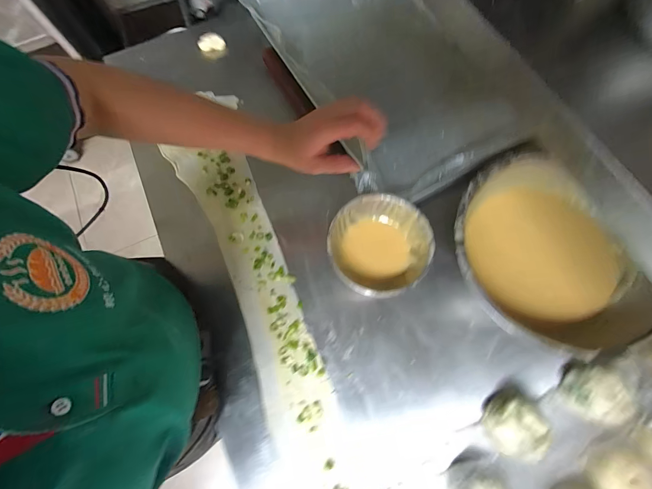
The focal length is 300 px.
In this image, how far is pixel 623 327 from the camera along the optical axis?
17.28 inches

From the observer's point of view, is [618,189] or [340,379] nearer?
[618,189]

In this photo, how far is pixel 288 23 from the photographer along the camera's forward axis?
74.3cm

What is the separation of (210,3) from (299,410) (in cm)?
210.3

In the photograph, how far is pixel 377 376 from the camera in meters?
0.482

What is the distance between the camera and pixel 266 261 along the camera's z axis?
54.1 cm

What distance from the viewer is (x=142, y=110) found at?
1.070 feet

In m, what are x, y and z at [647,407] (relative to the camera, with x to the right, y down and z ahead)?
(0.466, 0.236, 0.429)

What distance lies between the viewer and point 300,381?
1.572 feet

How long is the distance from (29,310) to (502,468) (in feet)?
1.805

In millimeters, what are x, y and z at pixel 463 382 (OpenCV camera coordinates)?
(221, 223, 476)

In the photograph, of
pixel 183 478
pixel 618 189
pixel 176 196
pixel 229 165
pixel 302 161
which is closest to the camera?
pixel 618 189

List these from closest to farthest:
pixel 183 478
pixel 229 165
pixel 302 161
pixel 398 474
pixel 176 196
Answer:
pixel 302 161
pixel 398 474
pixel 229 165
pixel 176 196
pixel 183 478

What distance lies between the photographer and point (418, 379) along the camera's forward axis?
1.589ft

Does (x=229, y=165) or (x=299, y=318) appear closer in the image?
(x=299, y=318)

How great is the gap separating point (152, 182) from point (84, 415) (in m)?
0.603

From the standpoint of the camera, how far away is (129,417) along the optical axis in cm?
21.5

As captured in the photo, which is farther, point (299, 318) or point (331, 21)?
point (331, 21)

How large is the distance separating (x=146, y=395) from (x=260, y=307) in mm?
290

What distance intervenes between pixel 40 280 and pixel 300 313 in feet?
1.214

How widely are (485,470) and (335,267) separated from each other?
1.143 feet

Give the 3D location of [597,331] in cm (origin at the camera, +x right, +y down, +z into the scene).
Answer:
(42.0, 13.5, 45.8)

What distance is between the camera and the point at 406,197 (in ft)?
1.664
